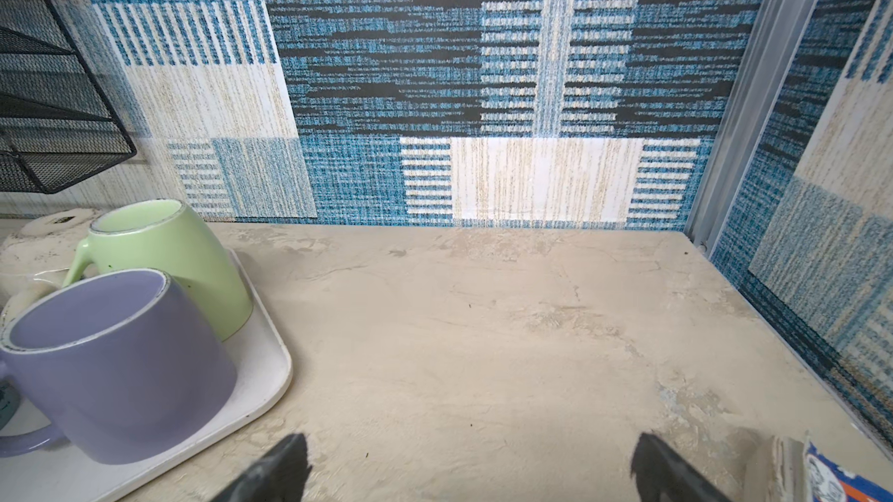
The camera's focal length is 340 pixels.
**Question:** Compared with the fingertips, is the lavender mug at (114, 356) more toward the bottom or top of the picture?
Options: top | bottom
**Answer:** top

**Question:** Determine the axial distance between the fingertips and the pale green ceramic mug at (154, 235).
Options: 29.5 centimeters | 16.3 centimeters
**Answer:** 16.3 centimeters

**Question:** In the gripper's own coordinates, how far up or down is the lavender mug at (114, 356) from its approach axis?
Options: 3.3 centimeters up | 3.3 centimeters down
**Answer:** 3.3 centimeters down

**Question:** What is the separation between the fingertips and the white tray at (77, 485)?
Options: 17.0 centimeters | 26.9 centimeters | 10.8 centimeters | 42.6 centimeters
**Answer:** 26.9 centimeters

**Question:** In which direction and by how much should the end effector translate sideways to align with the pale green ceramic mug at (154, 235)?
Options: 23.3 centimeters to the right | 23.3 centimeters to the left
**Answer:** 23.3 centimeters to the left

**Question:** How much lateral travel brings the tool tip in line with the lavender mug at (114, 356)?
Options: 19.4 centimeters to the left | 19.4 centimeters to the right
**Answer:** 19.4 centimeters to the left

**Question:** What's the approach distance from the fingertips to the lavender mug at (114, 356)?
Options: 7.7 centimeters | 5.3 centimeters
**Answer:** 7.7 centimeters

